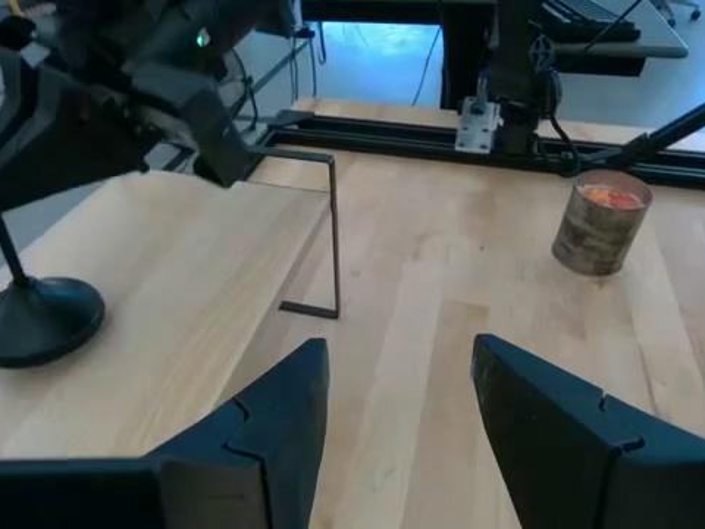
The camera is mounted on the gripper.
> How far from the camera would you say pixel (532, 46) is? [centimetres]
57 cm
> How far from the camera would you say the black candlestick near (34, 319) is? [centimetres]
26 cm
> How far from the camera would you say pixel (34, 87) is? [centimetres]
22 cm
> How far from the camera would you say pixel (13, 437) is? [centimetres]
23 cm
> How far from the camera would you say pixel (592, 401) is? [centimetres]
7 cm
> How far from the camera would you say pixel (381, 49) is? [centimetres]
306 cm
